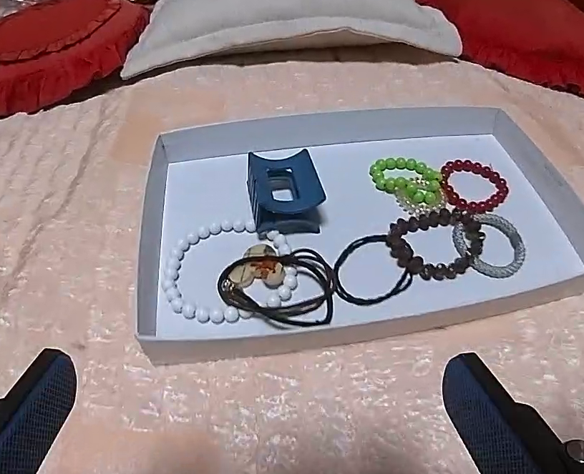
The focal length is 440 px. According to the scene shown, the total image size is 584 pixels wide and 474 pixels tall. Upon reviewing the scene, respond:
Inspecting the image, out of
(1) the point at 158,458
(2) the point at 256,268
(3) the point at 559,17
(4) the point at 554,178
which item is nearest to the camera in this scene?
(1) the point at 158,458

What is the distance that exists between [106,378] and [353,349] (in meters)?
0.154

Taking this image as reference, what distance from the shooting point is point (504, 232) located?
324 mm

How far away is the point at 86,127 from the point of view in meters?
0.445

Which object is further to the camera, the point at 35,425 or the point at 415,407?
the point at 415,407

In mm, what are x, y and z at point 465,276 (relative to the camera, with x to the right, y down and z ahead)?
(124, 28, 298)

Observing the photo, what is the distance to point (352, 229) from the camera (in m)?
0.329

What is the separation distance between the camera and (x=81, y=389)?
24.0 cm

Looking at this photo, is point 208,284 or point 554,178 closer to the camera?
point 208,284

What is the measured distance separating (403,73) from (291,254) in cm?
32.7

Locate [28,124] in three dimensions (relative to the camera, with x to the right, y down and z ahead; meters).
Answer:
(-0.324, -0.142, 0.463)

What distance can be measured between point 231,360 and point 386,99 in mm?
340

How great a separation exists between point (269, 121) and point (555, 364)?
304 mm

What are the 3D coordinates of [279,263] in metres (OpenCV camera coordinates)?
(-0.008, 0.018, 0.299)

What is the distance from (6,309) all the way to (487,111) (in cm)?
47.0

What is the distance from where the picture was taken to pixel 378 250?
31.4 cm

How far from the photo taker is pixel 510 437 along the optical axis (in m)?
0.073

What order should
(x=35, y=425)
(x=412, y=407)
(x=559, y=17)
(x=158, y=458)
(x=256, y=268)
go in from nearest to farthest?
(x=35, y=425), (x=158, y=458), (x=412, y=407), (x=256, y=268), (x=559, y=17)

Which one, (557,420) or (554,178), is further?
(554,178)

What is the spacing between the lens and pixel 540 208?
347 mm

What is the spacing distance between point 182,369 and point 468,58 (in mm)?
537

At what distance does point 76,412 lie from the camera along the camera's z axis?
9.04 inches

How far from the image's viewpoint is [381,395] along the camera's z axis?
0.241 metres
